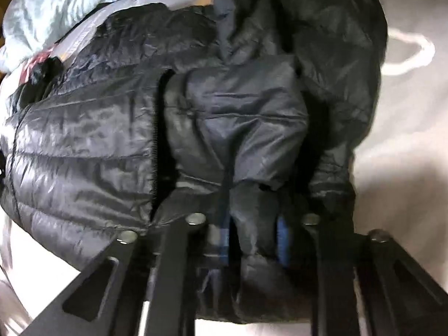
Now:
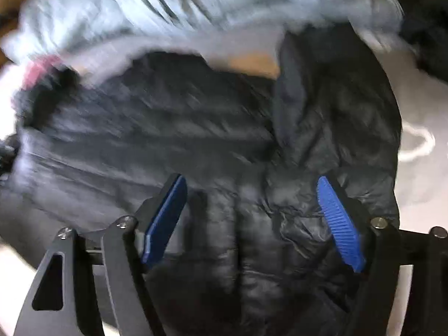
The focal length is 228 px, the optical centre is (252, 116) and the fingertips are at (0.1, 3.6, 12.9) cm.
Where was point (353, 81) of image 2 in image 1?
out of view
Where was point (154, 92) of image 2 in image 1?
[115, 51]
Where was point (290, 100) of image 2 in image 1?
[222, 16]
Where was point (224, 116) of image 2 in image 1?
[176, 55]
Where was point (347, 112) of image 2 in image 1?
[312, 21]
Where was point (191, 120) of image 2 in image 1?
[145, 68]
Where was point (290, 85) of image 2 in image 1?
out of view
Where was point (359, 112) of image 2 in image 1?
[326, 18]
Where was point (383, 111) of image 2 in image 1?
[355, 12]
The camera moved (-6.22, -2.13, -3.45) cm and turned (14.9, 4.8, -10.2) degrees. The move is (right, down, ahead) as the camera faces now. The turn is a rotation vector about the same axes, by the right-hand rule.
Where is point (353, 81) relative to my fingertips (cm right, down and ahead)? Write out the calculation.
Same point in image 1: out of view, so can't triangulate
Estimated depth ≈ 26.7 cm
Right of the camera ≈ 12.8 cm
Down from the camera ≈ -4.5 cm
From the fingertips = (right, down, depth) - fingertips = (12.8, -4.5, 26.7) - (0.1, 3.6, 12.9) = (12.7, -8.1, 13.8) cm
Between the fingers? no
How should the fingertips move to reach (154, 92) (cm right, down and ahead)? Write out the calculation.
Same point in image 1: (115, 51)
Lens distortion: too large to triangulate
Estimated depth ≈ 31.5 cm
Right of the camera ≈ -14.6 cm
Down from the camera ≈ -3.6 cm
From the fingertips = (right, down, depth) - fingertips = (-14.6, -3.6, 31.5) - (0.1, 3.6, 12.9) = (-14.7, -7.2, 18.6) cm
Between the fingers? no
